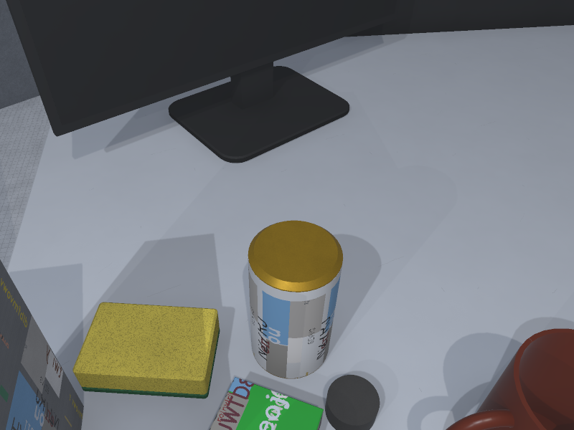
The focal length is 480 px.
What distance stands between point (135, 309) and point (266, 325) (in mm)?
123

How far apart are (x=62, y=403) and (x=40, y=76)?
30.8 cm

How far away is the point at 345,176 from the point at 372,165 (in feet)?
0.141

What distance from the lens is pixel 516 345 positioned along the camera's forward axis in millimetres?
423

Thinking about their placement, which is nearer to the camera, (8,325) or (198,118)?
(8,325)

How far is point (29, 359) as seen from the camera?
278 millimetres

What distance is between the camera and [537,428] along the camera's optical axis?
0.263 m

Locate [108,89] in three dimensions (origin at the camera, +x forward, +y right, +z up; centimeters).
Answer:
(51.7, -19.1, 13.5)

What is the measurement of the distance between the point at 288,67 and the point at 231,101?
15.6 centimetres

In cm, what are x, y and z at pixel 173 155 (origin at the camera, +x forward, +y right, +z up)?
(60.9, -14.3, 7.5)

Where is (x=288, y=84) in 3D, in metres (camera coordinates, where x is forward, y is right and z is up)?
(0.731, 0.002, 0.197)

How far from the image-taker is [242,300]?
449 millimetres

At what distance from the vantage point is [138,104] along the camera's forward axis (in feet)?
1.810

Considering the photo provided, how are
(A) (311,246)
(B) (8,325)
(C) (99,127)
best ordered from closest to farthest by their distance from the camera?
(B) (8,325) → (A) (311,246) → (C) (99,127)

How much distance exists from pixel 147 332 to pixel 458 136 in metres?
0.485

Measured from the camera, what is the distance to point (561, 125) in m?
0.687

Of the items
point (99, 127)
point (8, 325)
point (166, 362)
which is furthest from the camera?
point (99, 127)

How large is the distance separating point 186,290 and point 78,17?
27.9 cm

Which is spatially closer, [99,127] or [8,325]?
[8,325]

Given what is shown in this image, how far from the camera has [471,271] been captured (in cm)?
48.3

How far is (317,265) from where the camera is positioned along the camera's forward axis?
322 mm

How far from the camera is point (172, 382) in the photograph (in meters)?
0.362
